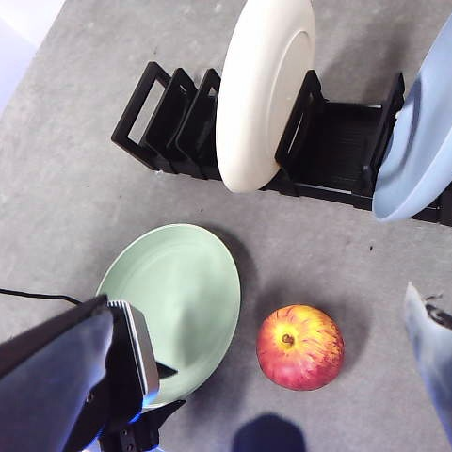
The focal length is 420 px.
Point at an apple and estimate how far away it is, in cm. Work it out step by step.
Location: (299, 346)
Edges: (256, 347), (344, 347)
Span in the image = 344 - 256 = 88 px
Physical span: about 7.4 cm
Distance from the camera = focal length * physical span / span in the image = 420 * 7.4 / 88 = 35.3 cm
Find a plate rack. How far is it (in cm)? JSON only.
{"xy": [330, 152], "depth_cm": 47.3}
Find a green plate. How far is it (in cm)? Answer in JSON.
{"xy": [172, 297], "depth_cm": 49.4}
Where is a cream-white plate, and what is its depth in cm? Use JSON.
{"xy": [265, 89], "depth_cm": 33.7}
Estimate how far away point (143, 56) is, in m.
0.700
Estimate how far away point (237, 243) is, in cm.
48.6
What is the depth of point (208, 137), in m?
0.535
